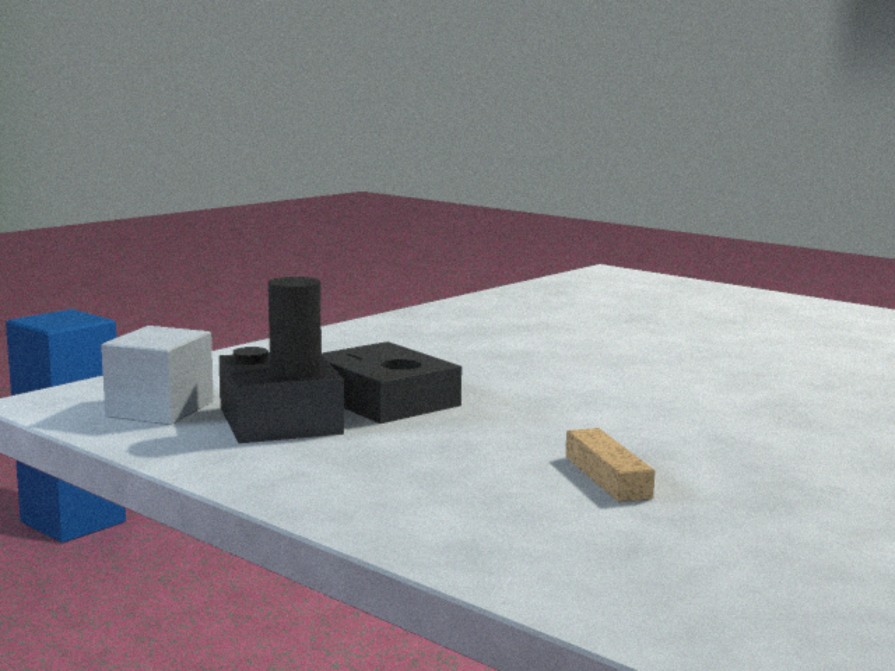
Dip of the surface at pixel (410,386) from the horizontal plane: 90 degrees
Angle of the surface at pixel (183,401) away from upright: 0 degrees
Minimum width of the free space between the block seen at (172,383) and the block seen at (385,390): 7.5 centimeters
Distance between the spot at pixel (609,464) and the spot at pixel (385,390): 20.0 centimeters
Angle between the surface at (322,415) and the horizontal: 90 degrees
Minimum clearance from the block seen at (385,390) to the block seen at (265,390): 0.4 centimeters
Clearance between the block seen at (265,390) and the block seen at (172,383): 1.2 centimeters
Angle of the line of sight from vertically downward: 76 degrees
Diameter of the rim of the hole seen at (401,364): 3.1 centimeters
